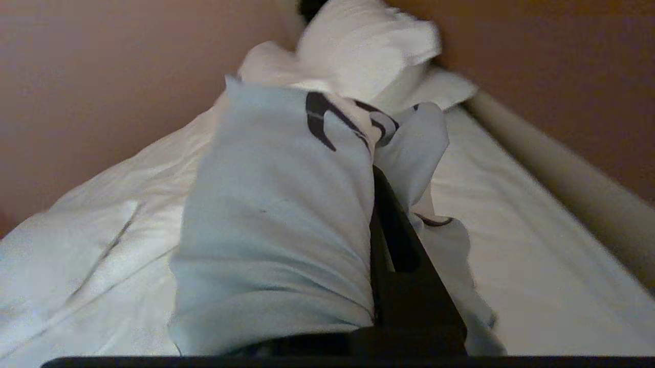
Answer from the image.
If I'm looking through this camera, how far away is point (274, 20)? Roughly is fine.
approximately 194cm
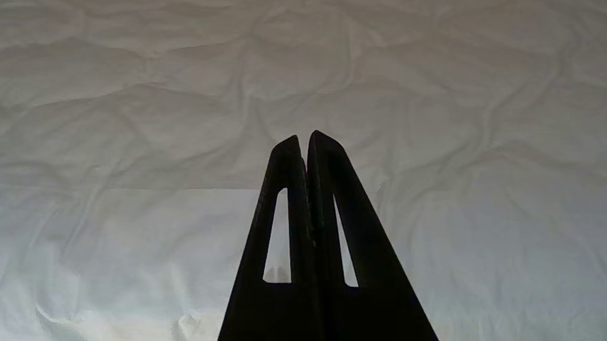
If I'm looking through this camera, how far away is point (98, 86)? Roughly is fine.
approximately 58cm
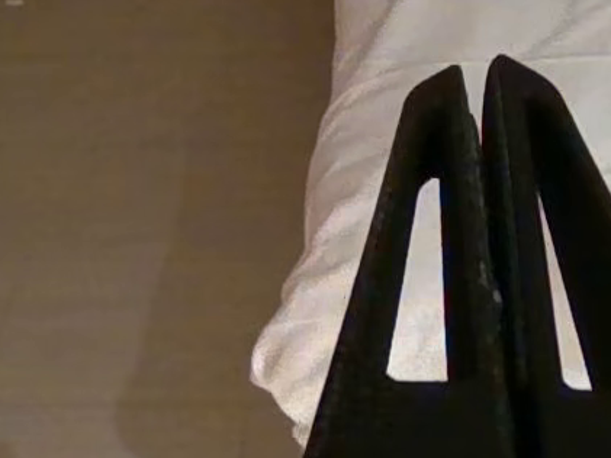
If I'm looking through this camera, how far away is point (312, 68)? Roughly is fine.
approximately 136cm
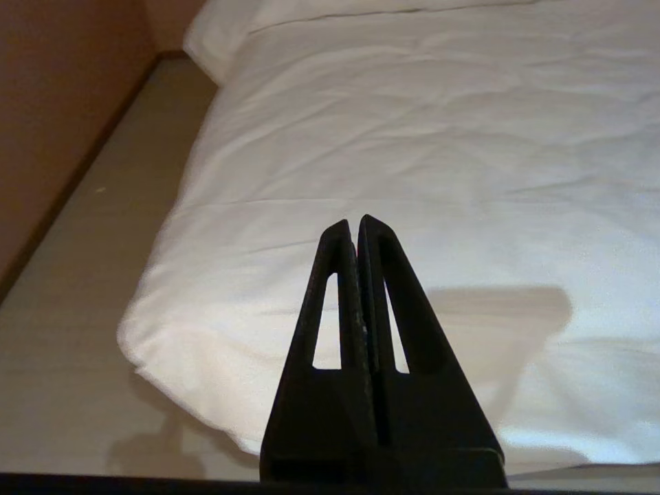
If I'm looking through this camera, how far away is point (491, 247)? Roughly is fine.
approximately 47cm
